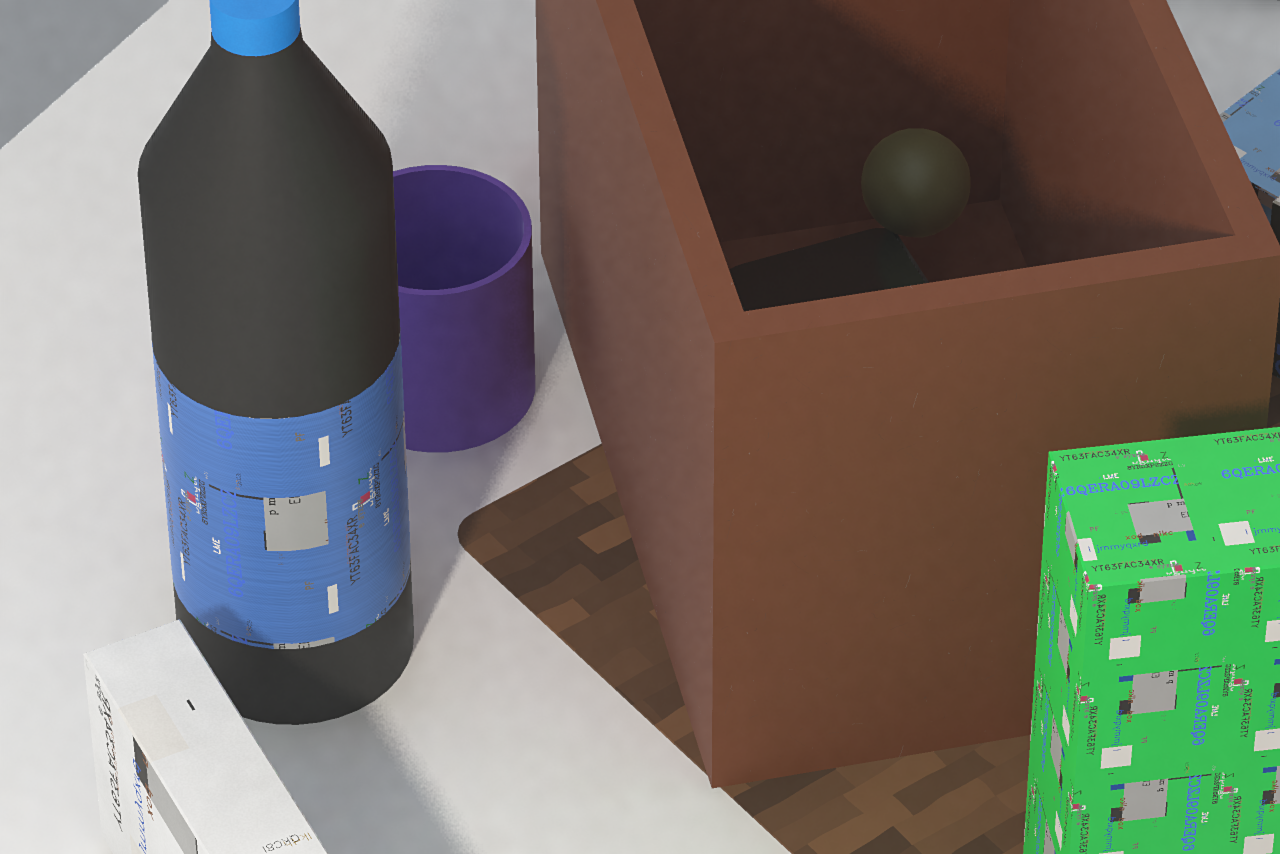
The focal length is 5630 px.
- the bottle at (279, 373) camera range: 1.95 meters
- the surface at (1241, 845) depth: 1.92 meters
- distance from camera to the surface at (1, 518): 2.15 meters
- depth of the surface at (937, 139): 2.19 meters
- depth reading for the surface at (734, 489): 1.94 meters
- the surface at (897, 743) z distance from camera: 2.05 meters
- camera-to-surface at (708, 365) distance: 1.91 meters
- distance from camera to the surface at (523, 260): 2.14 meters
